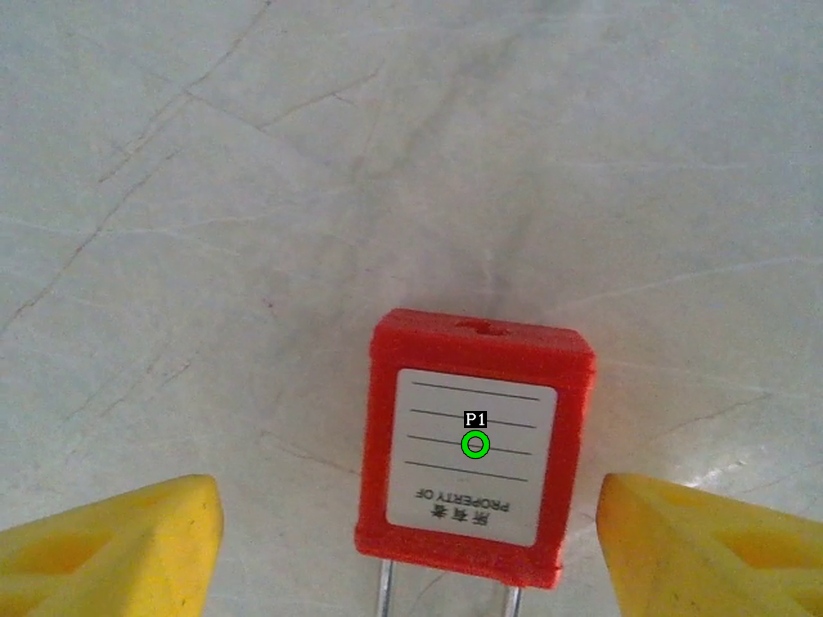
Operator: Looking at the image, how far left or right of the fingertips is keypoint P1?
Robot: Right by 0.01 metres.
